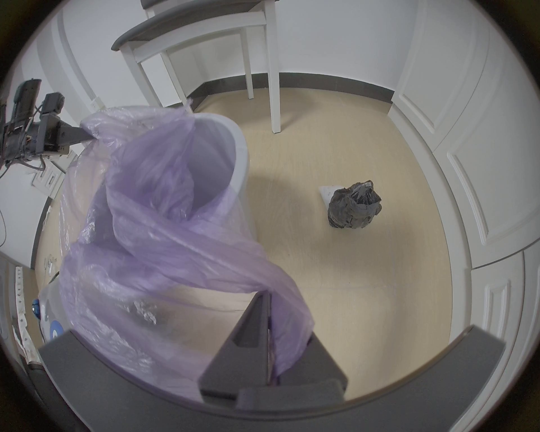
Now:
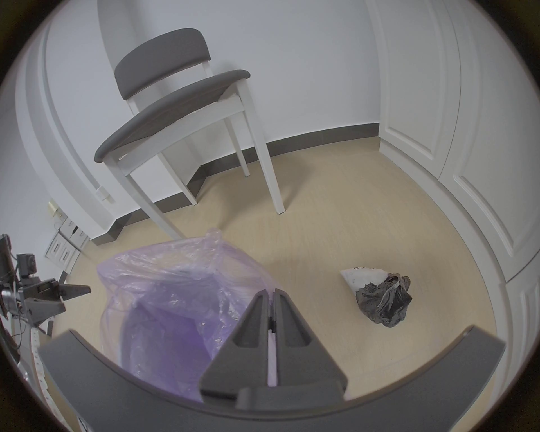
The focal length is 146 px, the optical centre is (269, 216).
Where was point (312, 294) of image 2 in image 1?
[288, 201]
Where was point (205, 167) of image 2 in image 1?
[208, 86]
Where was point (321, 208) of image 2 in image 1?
[315, 137]
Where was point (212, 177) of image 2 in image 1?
[214, 96]
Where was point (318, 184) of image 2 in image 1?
[319, 119]
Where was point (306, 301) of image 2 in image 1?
[281, 206]
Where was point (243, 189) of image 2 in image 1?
[244, 108]
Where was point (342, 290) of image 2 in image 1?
[317, 205]
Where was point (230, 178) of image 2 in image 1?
[232, 98]
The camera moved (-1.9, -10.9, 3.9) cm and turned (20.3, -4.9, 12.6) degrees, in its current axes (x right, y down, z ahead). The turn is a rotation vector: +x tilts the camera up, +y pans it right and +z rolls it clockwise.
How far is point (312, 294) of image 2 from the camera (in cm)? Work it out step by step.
Same point in image 1: (288, 201)
Lens distortion: too large to triangulate
Depth by eye ~ 31.9 cm
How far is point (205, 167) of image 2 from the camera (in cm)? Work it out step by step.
Same point in image 1: (208, 86)
Lens distortion: too large to triangulate
Depth by eye ~ 89.6 cm
